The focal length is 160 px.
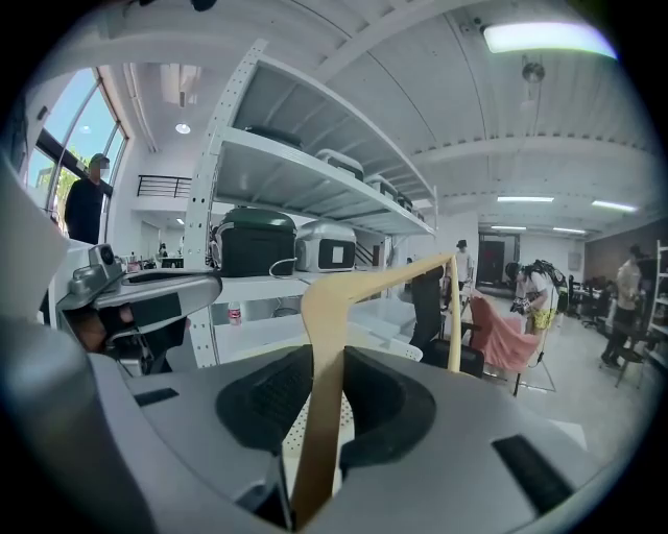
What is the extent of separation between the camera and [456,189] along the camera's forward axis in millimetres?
2807

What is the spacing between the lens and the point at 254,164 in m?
0.461

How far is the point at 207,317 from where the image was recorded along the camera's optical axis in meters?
0.318

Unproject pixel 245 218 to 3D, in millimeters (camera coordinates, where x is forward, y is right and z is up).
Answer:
(466, -281, 170)

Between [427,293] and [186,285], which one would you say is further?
[427,293]

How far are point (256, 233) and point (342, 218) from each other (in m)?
0.899

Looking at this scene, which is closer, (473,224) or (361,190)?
(361,190)

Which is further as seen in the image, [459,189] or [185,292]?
[459,189]

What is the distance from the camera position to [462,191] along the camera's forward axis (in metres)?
2.807

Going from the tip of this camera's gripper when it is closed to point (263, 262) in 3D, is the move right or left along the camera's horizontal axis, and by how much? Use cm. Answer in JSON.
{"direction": "left", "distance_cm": 22.9}

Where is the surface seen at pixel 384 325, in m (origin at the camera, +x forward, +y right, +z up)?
(1.067, 0.380, -0.401)

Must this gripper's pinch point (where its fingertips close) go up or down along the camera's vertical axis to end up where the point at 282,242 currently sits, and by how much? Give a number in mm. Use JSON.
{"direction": "up", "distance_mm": 155}

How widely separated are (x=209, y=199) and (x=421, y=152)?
2899mm

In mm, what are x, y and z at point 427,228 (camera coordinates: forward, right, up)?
(1271, 863, 373)

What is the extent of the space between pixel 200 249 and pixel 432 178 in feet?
12.451

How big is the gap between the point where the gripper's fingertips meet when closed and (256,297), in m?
0.352

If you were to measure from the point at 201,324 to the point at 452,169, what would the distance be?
3709 millimetres

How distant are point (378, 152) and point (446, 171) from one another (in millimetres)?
2531

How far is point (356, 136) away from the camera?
757 millimetres

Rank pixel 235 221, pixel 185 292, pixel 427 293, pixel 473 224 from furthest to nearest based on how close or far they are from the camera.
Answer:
pixel 473 224 → pixel 427 293 → pixel 235 221 → pixel 185 292

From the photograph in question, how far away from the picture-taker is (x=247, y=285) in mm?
381

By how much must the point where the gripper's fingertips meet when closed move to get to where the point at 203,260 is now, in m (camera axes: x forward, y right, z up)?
(0.199, -0.290, 0.076)

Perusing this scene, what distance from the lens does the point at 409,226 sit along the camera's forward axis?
126.5 cm

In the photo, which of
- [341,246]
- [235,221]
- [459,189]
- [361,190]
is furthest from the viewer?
[459,189]

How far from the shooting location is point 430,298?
41.84 inches

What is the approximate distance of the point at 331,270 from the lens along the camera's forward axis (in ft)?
2.527

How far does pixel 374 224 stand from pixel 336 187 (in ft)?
2.618
